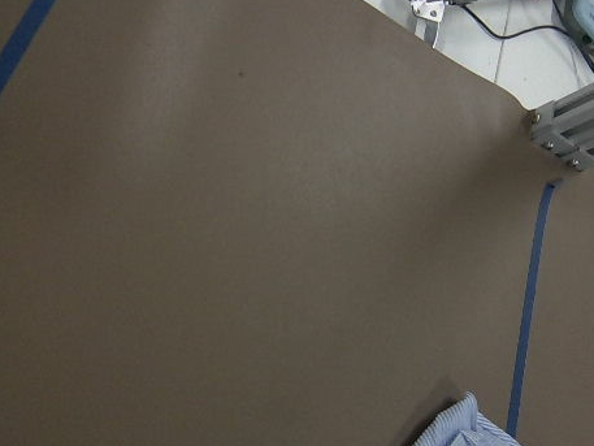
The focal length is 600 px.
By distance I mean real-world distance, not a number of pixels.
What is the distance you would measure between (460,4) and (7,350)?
59.4 centimetres

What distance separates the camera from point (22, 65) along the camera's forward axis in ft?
1.107

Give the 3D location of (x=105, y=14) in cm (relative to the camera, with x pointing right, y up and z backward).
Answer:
(-11.4, 12.4, -36.8)

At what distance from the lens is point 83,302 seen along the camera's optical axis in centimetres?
32.0

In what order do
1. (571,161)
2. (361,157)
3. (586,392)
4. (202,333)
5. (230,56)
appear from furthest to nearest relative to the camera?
(571,161) → (586,392) → (361,157) → (230,56) → (202,333)

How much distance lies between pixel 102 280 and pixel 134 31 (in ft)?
0.505

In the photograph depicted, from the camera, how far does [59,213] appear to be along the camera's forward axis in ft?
1.070

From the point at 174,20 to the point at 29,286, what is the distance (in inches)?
7.40

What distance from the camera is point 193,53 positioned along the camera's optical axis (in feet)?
1.275

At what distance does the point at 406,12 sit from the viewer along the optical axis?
0.634 metres

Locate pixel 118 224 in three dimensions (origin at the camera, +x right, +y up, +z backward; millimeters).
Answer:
(-99, -1, -340)

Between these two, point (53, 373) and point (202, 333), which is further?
point (202, 333)

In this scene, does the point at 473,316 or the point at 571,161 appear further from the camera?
the point at 571,161

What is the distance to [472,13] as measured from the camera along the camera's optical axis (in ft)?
2.277

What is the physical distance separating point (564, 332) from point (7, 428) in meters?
0.402

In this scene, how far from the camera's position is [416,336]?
414mm

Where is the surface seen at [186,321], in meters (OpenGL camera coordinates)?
(-0.063, -0.056, -0.343)

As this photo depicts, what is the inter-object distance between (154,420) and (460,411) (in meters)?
0.210

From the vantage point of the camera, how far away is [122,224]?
13.41 inches

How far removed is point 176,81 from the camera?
1.241ft

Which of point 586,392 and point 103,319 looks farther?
point 586,392

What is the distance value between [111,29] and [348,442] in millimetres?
289

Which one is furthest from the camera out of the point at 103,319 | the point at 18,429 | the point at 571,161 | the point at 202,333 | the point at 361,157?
the point at 571,161
